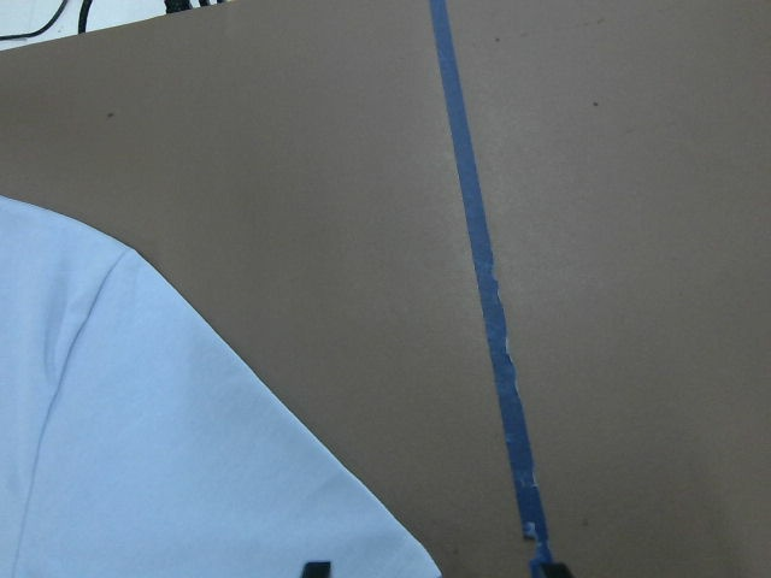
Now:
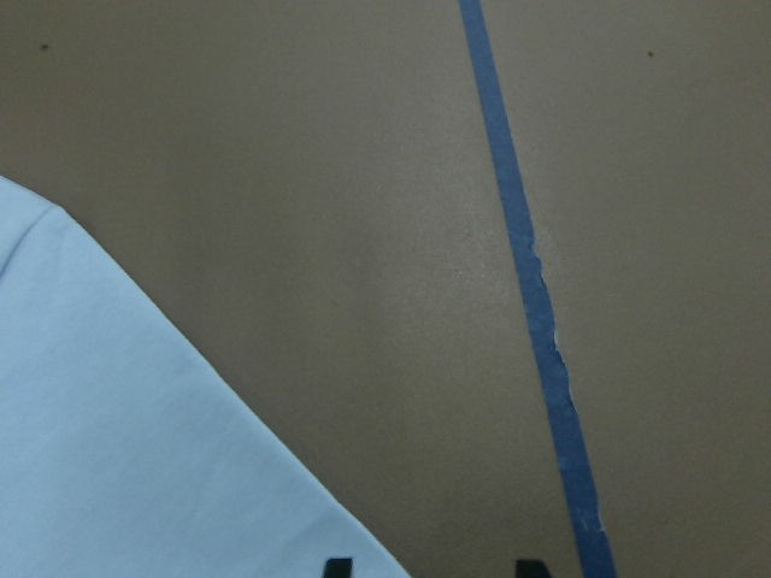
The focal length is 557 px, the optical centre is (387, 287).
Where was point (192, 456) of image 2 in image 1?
[239, 435]
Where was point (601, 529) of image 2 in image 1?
[535, 485]
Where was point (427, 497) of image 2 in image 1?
[408, 463]
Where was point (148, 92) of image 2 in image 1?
[194, 151]
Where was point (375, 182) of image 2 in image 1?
[371, 221]
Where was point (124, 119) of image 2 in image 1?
[177, 175]
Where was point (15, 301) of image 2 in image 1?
[105, 323]
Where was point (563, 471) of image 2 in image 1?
[508, 443]
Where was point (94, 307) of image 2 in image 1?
[163, 326]
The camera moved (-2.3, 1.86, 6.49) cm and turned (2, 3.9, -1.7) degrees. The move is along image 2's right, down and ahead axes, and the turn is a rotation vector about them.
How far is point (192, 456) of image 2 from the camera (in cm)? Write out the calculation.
Same point in image 1: (239, 435)
Lens distortion: small
With the camera's turn undone = (239, 435) rotated by (-2, -3.9, 1.7) degrees = (191, 454)
Shift in y = 454 − 456 = -2 px, too small to triangulate
Estimated depth ≈ 19.2 cm
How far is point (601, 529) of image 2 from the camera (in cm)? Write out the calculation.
Same point in image 1: (535, 485)
Lens distortion: small
With the camera's turn undone = (535, 485) rotated by (-2, -3.9, 1.7) degrees = (491, 508)
Shift in x = 491 − 601 = -110 px
Pixels from centre = 491 − 387 = 104 px
Depth = (focal length × move right − pixels from centre × move ahead) / shift = (557 × (-2.3) − 104 × 6.49) / (-110) = (-1281.1 − 674.96) / (-110) = -1956.06 / (-110) = 17.8 cm
